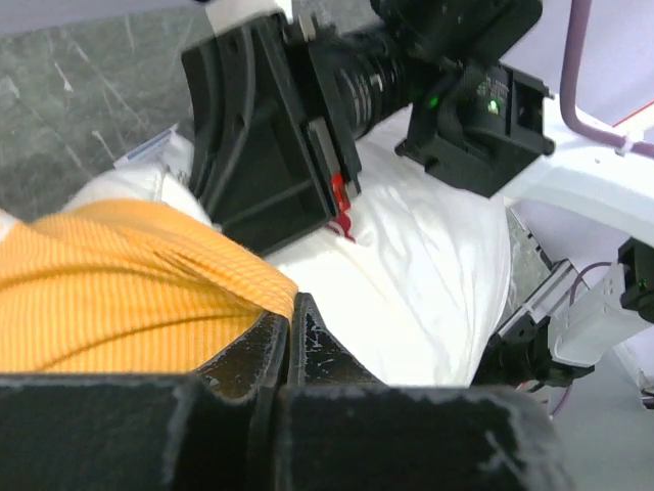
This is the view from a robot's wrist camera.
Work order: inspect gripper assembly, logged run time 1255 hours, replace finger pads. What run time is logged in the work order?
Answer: The logged run time is 1255 hours.
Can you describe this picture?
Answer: A wrist camera view shows a black gripper holding a ribbed piece of cloth, with another robot arm working over white material beside it.
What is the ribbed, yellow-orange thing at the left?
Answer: A piece of fabric
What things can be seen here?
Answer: There are black robot grippers, white robot arm parts, purple cables, orange ribbed fabric, white material and a grey surface with pale scuffs.
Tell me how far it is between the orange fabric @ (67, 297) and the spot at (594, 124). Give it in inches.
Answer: 12.4 inches
